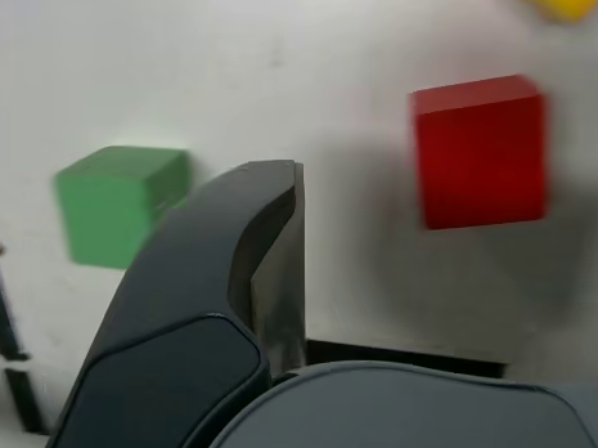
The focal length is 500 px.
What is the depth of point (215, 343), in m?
0.072
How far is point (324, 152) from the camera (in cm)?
20.6
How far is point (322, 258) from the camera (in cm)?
23.0
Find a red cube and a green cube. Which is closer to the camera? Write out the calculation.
Red cube: at (479, 129), depth ≈ 15.4 cm
Green cube: at (116, 193), depth ≈ 19.4 cm
Depths: 15.4 < 19.4
Closer to the camera: red cube
